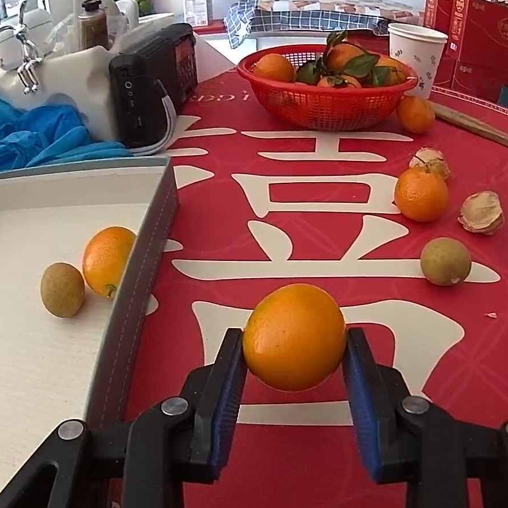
Question: If the picture were gradually cropped from its left side, which of the small orange seen at x=293, y=341 or the brownish-green round fruit seen at x=60, y=284 would survive longer?
Answer: The small orange

Question: Using pixel coordinates with the origin at the top-left corner, does the brownish-green round fruit seen at x=60, y=284 have a smaller x value than the small orange seen at x=293, y=341?
Answer: Yes

